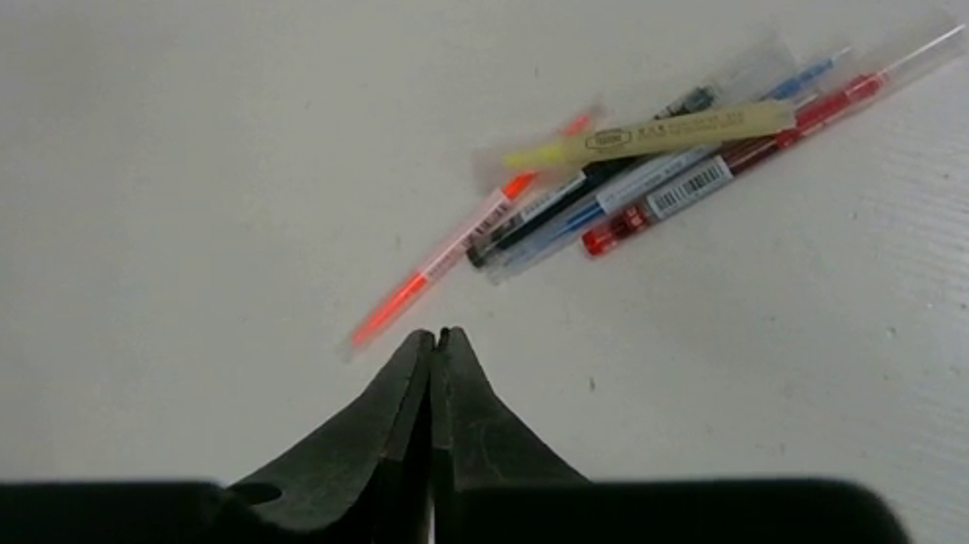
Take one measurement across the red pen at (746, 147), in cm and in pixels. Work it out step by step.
Real size ≈ 14.3 cm
Opposite edges: (582, 239), (965, 26)
Size in pixels = √((965 − 582)² + (239 − 26)²) = 438 px
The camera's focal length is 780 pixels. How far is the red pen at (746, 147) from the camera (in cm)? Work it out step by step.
Distance from the camera = focal length × real size / size in pixels = 780 × 14.3 / 438 = 25.5 cm
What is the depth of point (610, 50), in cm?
30.8
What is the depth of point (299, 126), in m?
0.381
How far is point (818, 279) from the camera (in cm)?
25.6
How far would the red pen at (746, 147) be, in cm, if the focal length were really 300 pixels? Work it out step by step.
Distance from the camera = focal length × real size / size in pixels = 300 × 14.3 / 438 = 9.8 cm
